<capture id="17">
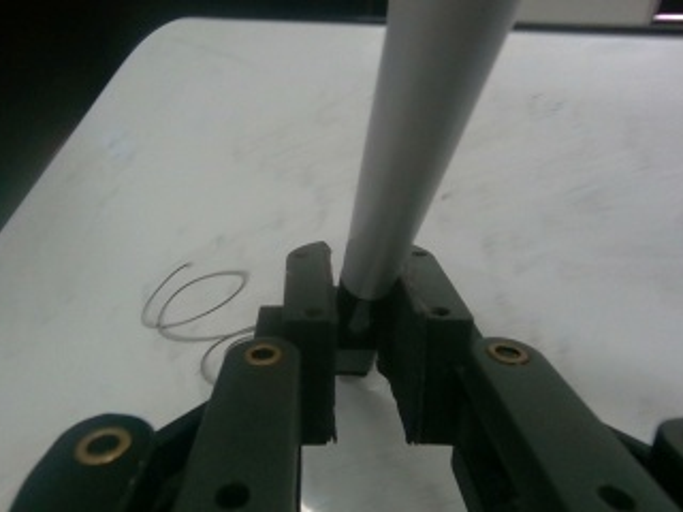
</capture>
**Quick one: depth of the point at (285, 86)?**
The camera is 0.185 m from the point at (285, 86).

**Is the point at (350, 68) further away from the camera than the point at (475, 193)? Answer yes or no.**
Yes

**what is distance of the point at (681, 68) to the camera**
Roughly 0.121 m.

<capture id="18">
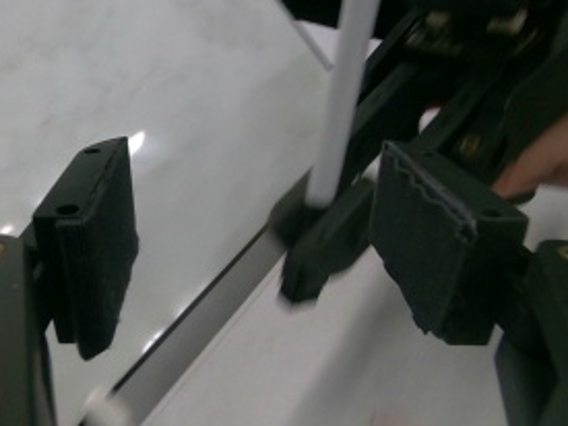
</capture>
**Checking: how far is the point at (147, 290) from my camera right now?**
About 0.217 m from the camera.

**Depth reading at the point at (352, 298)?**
Its depth is about 0.278 m.

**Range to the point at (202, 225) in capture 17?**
Around 0.170 m.

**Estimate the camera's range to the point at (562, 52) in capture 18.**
0.160 m.

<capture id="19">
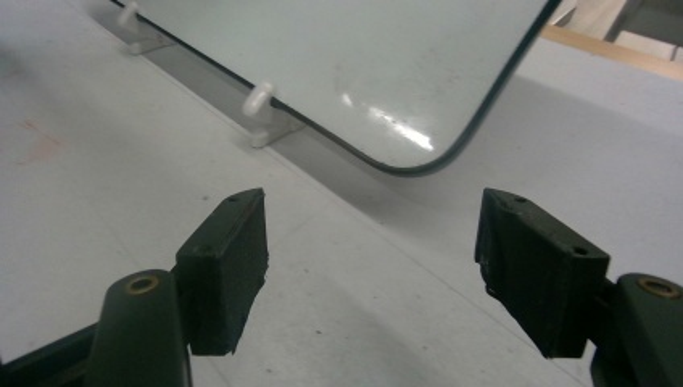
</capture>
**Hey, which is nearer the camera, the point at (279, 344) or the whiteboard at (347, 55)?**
Closer: the point at (279, 344)

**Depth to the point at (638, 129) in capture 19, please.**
Approximately 0.249 m.

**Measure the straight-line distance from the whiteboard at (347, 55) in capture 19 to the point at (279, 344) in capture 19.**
About 0.145 m.

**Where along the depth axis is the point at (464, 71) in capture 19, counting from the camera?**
Looks like 0.160 m.

